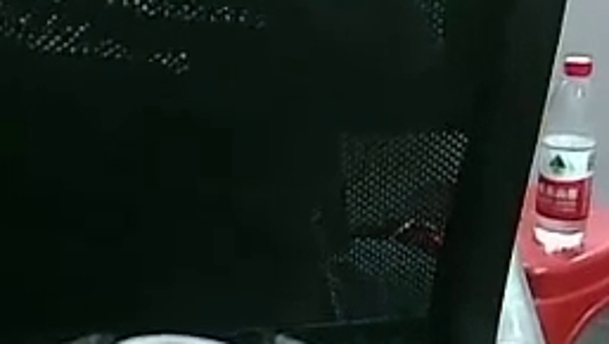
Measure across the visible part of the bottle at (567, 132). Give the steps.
Physical span ~ 20.3 cm
Endpoints: (560, 251), (573, 54)
Span in pixels = sqrt((573 - 560)**2 + (251 - 54)**2) = 197 px
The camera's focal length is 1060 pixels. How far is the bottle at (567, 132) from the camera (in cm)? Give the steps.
Distance from the camera = focal length * physical span / span in pixels = 1060 * 20.3 / 197 = 109.2 cm
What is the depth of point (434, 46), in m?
0.457
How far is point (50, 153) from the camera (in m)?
0.527
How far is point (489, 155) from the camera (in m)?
0.488
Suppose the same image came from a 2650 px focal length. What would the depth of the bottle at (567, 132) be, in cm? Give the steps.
Distance from the camera = focal length * physical span / span in pixels = 2650 * 20.3 / 197 = 273.1 cm
